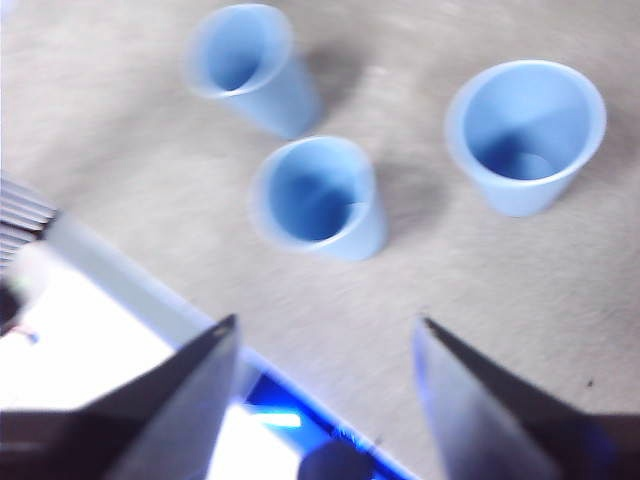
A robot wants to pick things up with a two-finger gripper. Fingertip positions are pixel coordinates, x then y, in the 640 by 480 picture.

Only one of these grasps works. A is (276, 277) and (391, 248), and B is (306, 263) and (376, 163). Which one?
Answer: B

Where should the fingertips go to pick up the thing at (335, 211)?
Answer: [[282, 246], [365, 157]]

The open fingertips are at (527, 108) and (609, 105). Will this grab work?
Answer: No

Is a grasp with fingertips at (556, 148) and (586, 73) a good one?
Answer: No

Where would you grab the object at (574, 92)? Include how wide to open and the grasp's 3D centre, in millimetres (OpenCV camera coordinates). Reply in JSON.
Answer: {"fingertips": [[452, 176], [602, 161]], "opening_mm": 90, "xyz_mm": [128, -45, 296]}

